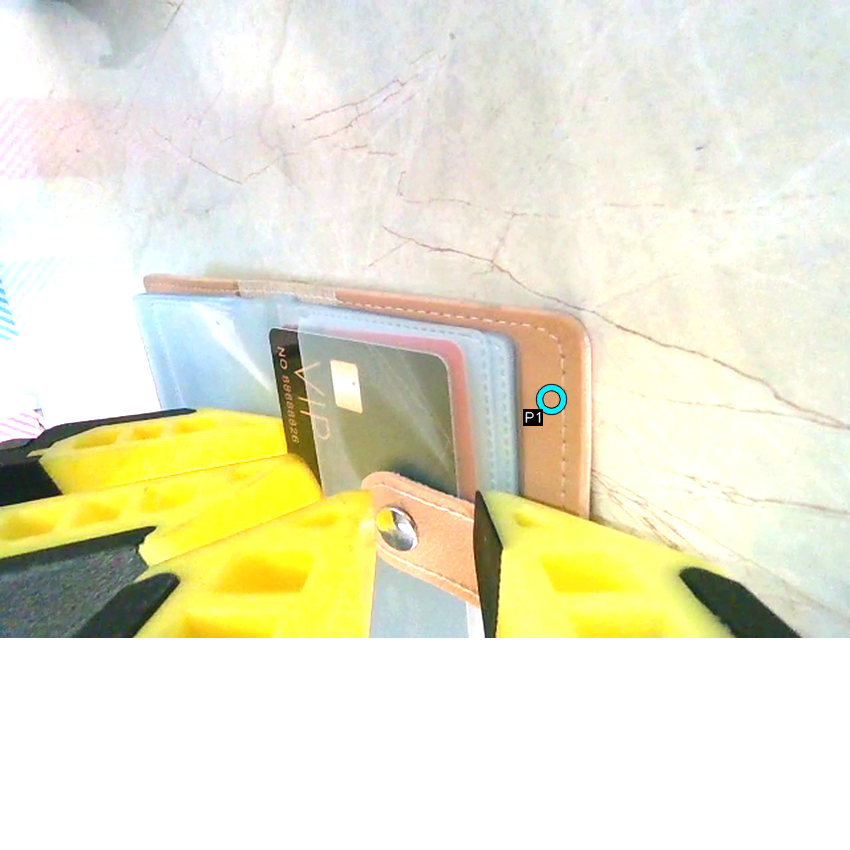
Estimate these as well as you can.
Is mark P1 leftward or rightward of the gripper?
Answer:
Right
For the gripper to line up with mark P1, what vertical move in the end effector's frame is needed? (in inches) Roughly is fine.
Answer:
Up by 1 inch
